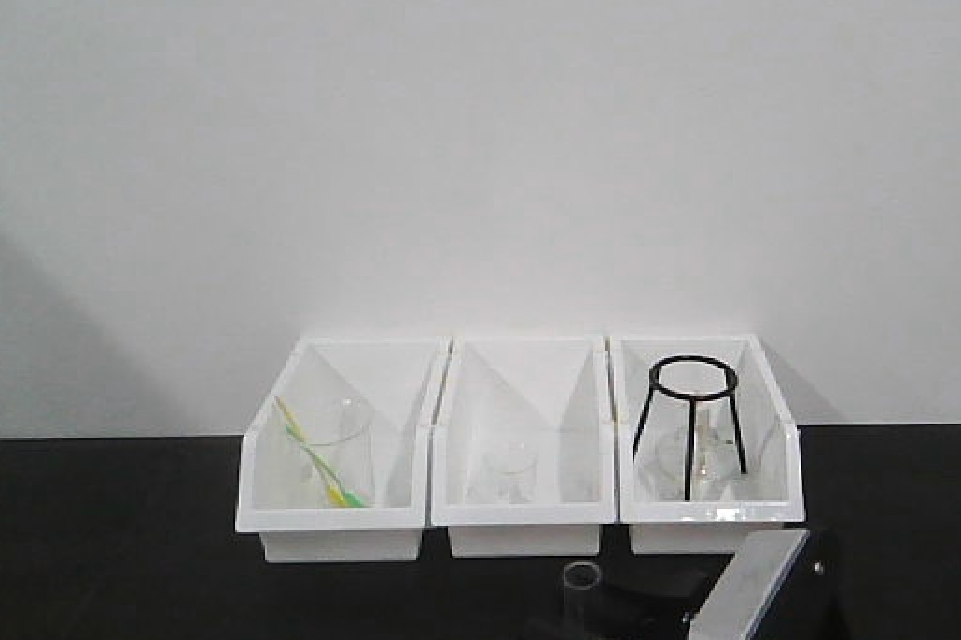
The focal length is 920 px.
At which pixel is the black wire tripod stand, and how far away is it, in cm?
(695, 379), 95.7 cm
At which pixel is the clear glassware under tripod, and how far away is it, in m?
(659, 465), 0.920 m
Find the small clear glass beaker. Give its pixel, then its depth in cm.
(515, 463), 91.7 cm
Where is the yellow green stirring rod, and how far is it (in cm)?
(340, 493), 86.2 cm
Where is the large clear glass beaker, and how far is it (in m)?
(334, 433), 0.957 m
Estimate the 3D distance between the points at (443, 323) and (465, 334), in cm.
2.6
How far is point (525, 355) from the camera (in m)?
0.95
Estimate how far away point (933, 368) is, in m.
0.99
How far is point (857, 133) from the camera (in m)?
0.88
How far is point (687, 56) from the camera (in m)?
0.84
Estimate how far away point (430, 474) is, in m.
0.77
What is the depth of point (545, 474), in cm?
91.2
